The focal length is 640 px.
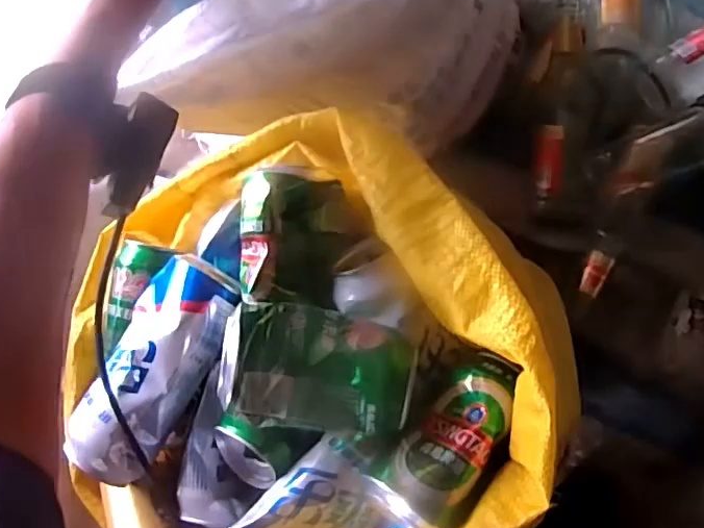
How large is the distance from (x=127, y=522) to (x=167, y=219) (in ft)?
0.803

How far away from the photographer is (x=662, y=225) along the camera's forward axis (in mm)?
650

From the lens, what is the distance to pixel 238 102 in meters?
0.511

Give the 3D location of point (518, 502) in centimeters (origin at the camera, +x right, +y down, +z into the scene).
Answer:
(8.9, 12.9, 32.3)

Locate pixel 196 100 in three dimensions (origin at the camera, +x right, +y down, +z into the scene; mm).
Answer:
(-125, -130, 493)

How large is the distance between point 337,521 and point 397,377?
0.106 meters

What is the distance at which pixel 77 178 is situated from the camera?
0.950ft

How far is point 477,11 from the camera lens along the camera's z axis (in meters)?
0.624

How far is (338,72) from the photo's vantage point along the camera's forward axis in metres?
0.518

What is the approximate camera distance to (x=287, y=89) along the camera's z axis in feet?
1.674

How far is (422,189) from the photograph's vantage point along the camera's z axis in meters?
0.378

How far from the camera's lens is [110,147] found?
32.3cm

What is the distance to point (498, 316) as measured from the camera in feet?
1.090

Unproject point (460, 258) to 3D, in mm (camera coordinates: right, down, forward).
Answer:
(59, -3, 348)
